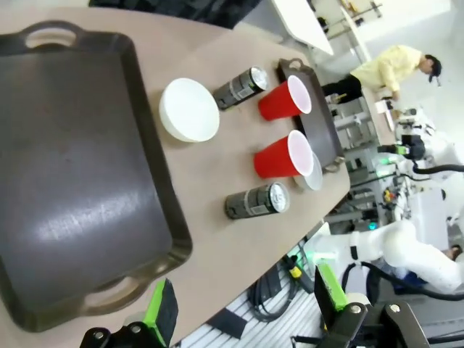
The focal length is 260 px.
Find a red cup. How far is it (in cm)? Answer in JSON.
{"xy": [288, 99], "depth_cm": 58.1}
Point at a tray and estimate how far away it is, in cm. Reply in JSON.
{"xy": [94, 226], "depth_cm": 31.1}
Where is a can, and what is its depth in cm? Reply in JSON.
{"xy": [250, 83], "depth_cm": 46.3}
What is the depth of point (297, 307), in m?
0.83
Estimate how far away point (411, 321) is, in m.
0.08
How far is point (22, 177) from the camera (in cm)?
25.2
